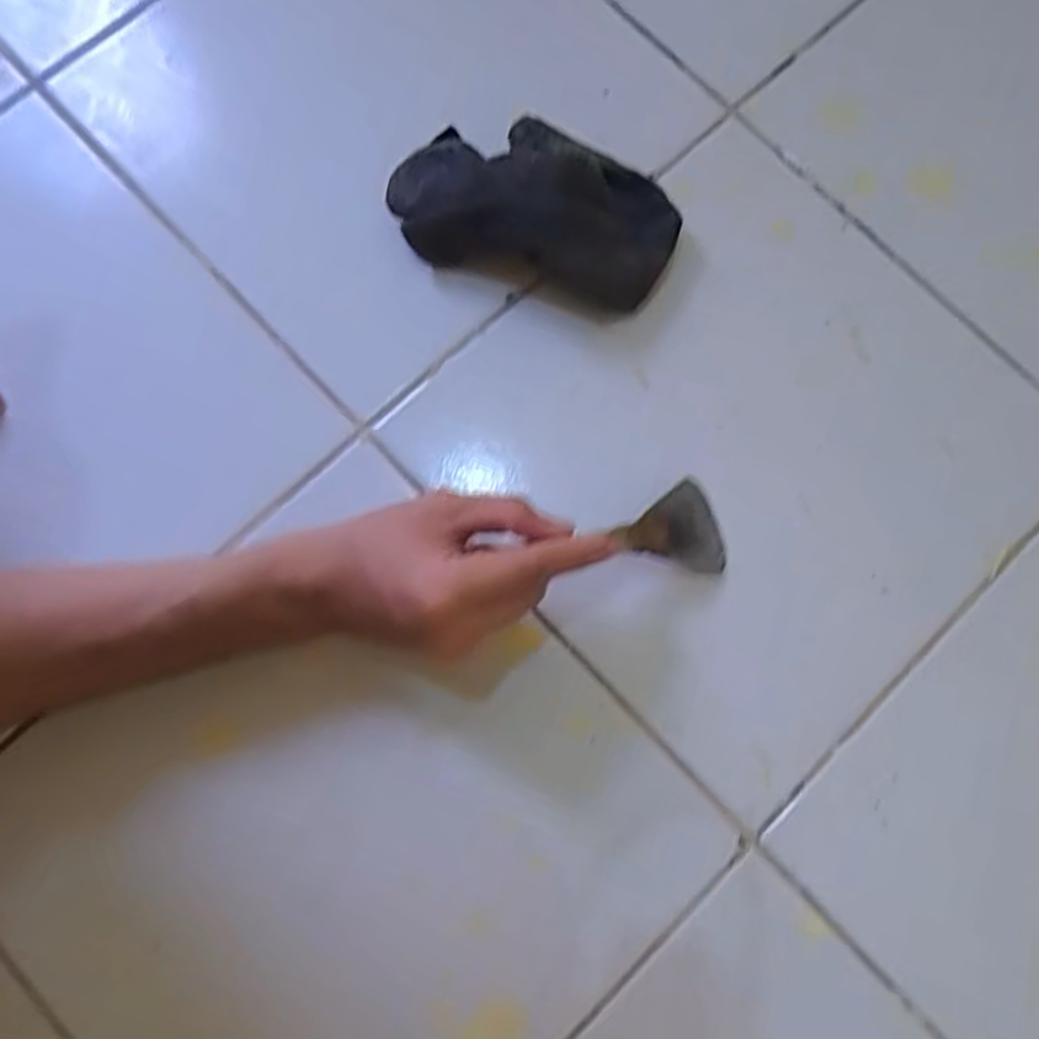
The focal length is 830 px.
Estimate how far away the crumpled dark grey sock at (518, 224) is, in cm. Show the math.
Endpoints: (392, 172), (677, 246)
Physical span: about 16.5 cm
Apparent span = sqrt((677 - 392)^2 + (246 - 172)^2) = 294 px
Depth = focal length * physical span / apparent span = 830 * 16.5 / 294 = 46.6 cm
